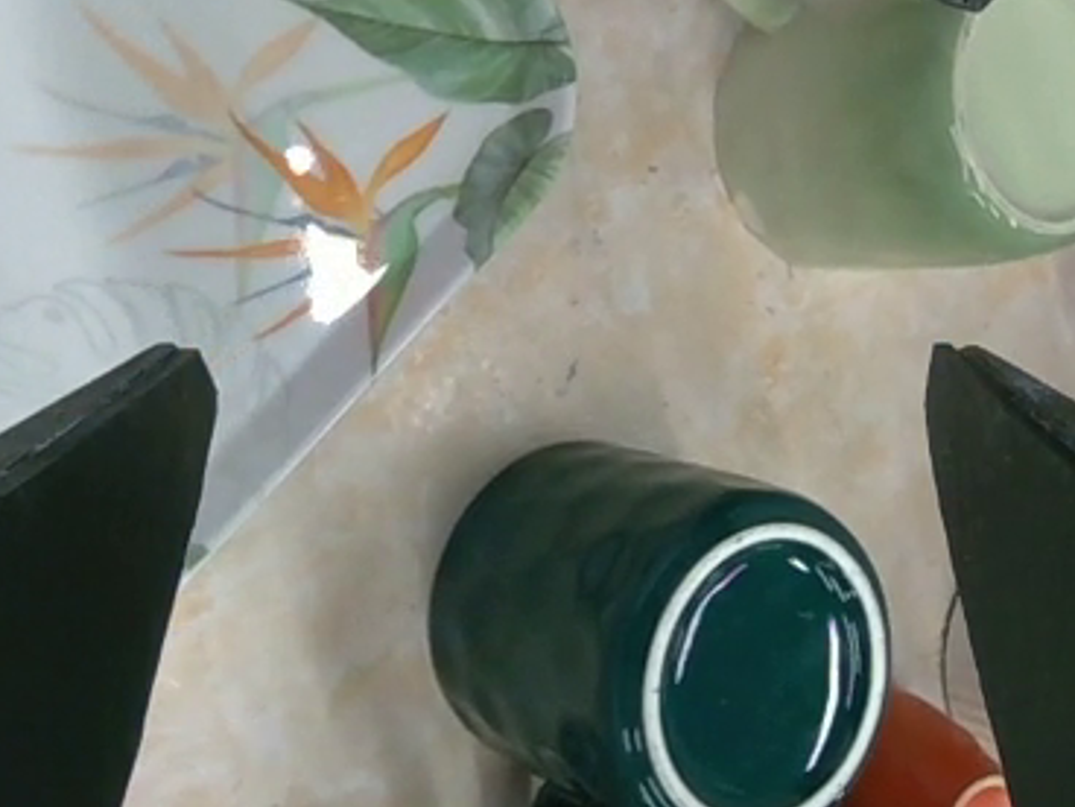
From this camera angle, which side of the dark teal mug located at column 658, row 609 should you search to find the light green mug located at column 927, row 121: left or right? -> right
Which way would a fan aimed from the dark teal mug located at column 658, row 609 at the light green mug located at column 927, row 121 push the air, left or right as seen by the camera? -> right
